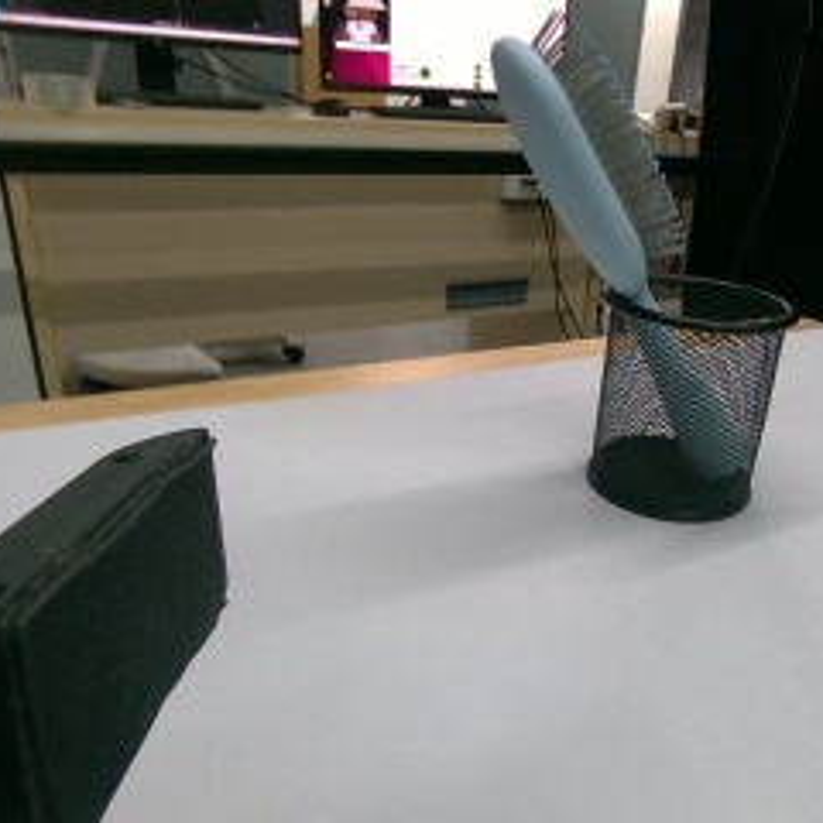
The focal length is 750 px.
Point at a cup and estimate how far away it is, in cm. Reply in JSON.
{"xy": [690, 354], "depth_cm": 31.6}
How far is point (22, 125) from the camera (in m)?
1.141
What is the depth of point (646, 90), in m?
5.125
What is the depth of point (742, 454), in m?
0.344
